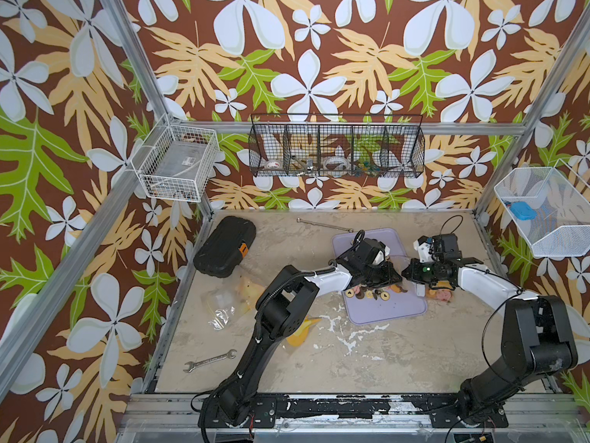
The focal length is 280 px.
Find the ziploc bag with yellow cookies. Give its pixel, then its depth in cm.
(219, 306), 95.3 cm
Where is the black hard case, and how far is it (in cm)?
(228, 243), 103.8 cm
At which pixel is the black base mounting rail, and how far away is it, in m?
(443, 410), 0.755 m
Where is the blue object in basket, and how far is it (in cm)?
(521, 210), 86.5 cm
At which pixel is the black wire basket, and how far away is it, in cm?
(377, 145), 98.8 cm
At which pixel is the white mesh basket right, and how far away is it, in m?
(570, 218), 0.786 m
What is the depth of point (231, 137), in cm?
99.8
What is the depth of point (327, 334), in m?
0.897
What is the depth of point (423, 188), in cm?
118.6
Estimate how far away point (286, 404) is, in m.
0.773
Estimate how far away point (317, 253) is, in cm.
109.5
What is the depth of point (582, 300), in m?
0.749
